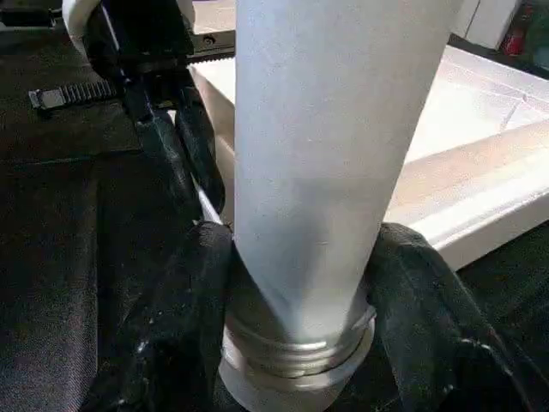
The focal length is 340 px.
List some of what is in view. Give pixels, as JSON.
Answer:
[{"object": "socket collar", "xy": [297, 366]}]

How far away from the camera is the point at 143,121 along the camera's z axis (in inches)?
6.66
